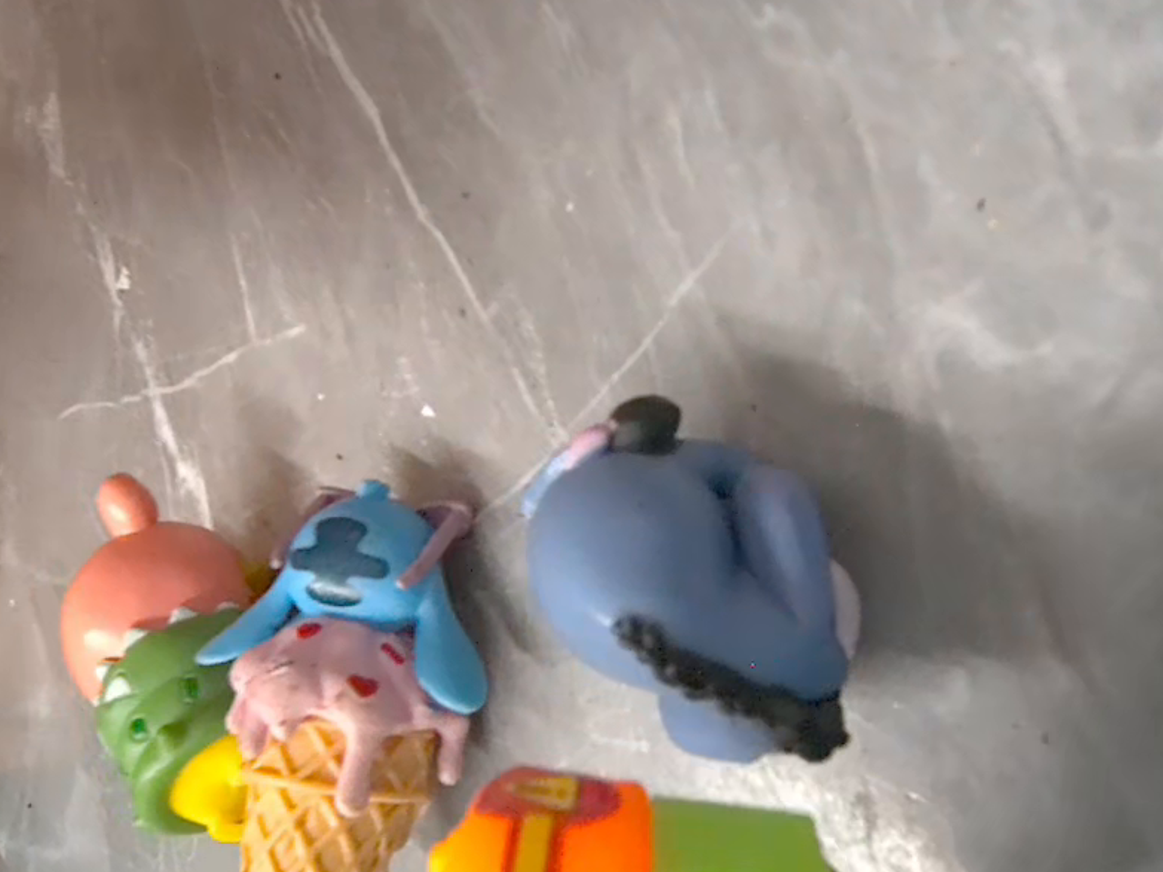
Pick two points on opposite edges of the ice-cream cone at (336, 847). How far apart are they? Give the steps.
True size ~ 2.5 cm
Endpoints: (242, 839), (397, 853)
Apparent size = sqrt((397 - 242)**2 + (853 - 839)**2) = 156 px
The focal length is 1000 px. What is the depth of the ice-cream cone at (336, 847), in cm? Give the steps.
Distance from the camera = focal length * true size / apparent size = 1000 * 2.5 / 156 = 16.0 cm
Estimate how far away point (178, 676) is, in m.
0.183
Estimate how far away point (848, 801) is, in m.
0.132
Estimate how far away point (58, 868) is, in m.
0.315
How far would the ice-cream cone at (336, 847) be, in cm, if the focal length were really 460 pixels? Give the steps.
Distance from the camera = focal length * true size / apparent size = 460 * 2.5 / 156 = 7.4 cm
